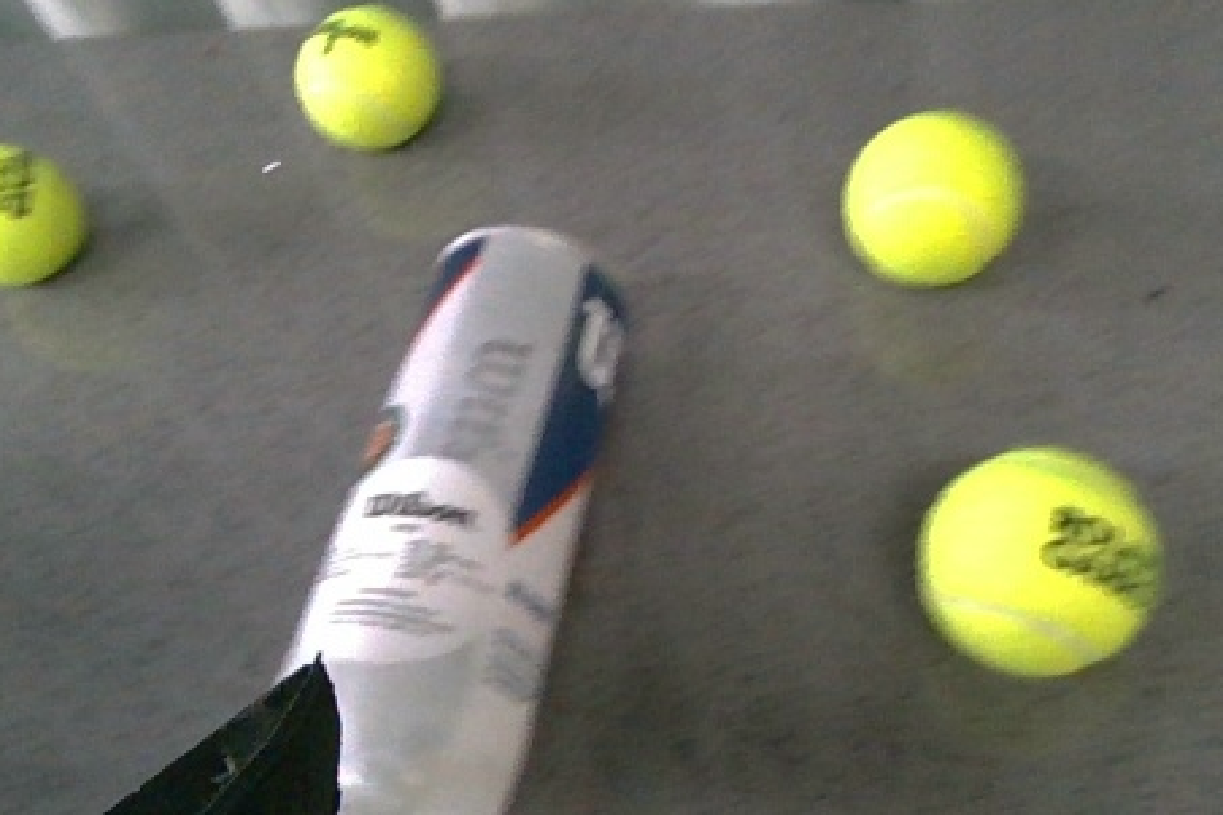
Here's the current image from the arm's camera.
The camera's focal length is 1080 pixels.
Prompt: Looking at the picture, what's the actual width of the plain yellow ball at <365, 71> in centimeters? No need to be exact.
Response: ~7 cm

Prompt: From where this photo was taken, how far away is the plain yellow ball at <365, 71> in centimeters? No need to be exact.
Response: ~52 cm

